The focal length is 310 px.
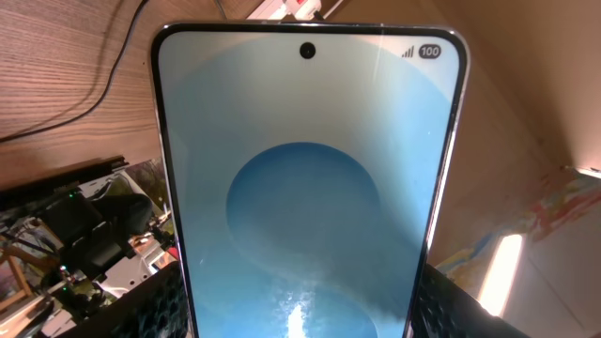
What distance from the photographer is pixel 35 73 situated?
26.3 cm

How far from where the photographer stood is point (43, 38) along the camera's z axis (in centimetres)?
24.0

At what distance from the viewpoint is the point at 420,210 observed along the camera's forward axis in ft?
0.262

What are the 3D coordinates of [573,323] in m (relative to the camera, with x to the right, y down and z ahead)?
(1.472, 0.828, 1.632)

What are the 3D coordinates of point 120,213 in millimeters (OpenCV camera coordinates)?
(-298, 72, 500)

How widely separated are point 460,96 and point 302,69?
37 mm

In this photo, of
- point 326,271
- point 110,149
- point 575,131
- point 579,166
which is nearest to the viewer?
point 326,271

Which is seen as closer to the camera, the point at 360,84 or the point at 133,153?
the point at 360,84

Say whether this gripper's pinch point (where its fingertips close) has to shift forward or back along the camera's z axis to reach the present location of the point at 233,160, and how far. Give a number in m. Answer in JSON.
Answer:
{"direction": "back", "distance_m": 0.019}

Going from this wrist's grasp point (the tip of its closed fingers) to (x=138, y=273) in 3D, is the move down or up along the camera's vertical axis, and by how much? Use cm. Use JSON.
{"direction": "down", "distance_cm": 12.3}

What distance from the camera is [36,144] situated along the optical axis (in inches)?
13.79

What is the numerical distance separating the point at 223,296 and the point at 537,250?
7.728 ft

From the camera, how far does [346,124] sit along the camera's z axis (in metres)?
0.073

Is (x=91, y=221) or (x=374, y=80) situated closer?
(x=374, y=80)

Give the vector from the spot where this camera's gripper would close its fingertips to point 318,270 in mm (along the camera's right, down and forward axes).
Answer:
(6, -5, -8)

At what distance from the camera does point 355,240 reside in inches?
3.28

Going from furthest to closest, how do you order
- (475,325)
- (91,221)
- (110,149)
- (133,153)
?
(133,153) > (110,149) > (91,221) > (475,325)

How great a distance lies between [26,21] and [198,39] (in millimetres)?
245

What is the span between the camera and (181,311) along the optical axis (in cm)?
8.7

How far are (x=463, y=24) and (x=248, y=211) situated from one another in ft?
2.753

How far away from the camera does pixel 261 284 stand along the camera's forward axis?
0.291 feet

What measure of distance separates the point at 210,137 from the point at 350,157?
35 millimetres

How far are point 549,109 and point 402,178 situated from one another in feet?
2.698

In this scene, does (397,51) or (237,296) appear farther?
(237,296)

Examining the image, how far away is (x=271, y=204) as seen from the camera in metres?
0.080

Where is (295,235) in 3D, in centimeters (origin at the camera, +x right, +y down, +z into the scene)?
(-0.2, 1.8, 8.3)

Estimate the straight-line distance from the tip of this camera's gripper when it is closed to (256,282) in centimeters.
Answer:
1.4
